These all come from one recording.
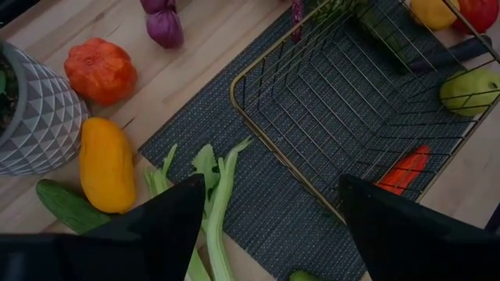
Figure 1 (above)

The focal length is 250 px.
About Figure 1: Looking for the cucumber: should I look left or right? Left.
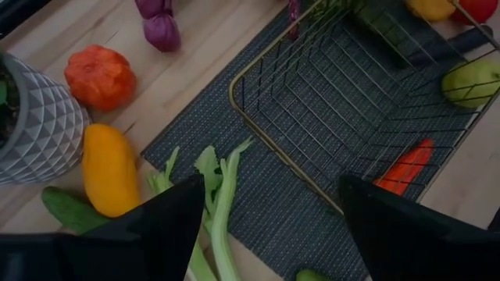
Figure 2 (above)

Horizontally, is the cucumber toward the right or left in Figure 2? Left.
